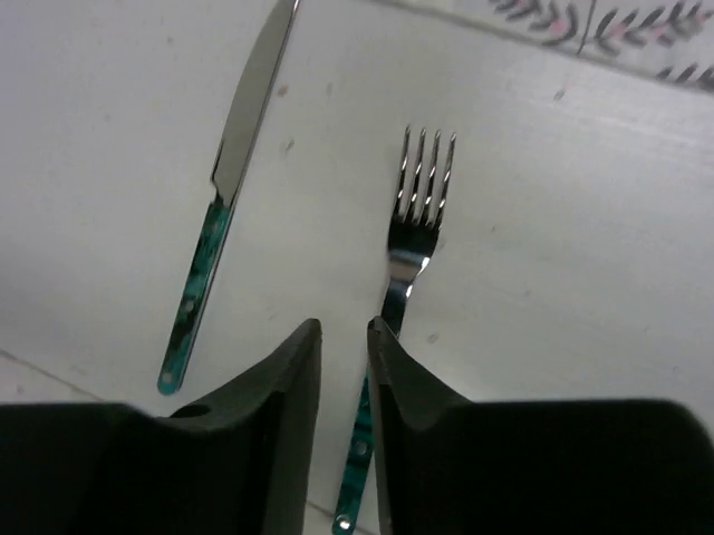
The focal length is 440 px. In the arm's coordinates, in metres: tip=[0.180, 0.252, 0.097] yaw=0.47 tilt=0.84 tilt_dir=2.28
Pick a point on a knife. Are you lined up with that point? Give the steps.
Knife: at (253, 89)
Where the gripper would land if it went straight down: (386, 300)
Error right in the image ≈ -0.067 m
Error up in the image ≈ 0.107 m
Image right, in the arm's axes = (cos(yaw), sin(yaw)) = (cos(0.47), sin(0.47)) = (0.892, 0.453)
Image up, in the arm's axes = (-sin(yaw), cos(yaw)) = (-0.453, 0.892)
Move = error right * image right + error up * image up = -0.067 * (0.892, 0.453) + 0.107 * (-0.453, 0.892) = (-0.108, 0.065) m
Goal = tip + move = (0.180, 0.252) + (-0.108, 0.065) = (0.072, 0.317) m
Length of the move = sqrt((-0.108)^2 + 0.065^2) = 0.126 m
Lined up (within 0.02 m)? 0.126 >= 0.02, so no
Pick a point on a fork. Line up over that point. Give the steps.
Fork: at (415, 225)
Where the gripper would land if it went straight down: (386, 300)
Error right in the image ≈ 0.015 m
Error up in the image ≈ 0.036 m
Image right, in the arm's axes = (cos(yaw), sin(yaw)) = (cos(0.47), sin(0.47)) = (0.892, 0.453)
Image up, in the arm's axes = (-sin(yaw), cos(yaw)) = (-0.453, 0.892)
Move = error right * image right + error up * image up = 0.015 * (0.892, 0.453) + 0.036 * (-0.453, 0.892) = (-0.003, 0.039) m
Goal = tip + move = (0.180, 0.252) + (-0.003, 0.039) = (0.177, 0.291) m
Length of the move = sqrt((-0.003)^2 + 0.039^2) = 0.039 m
Lined up before the move (within 0.02 m)? 0.039 >= 0.02, so no
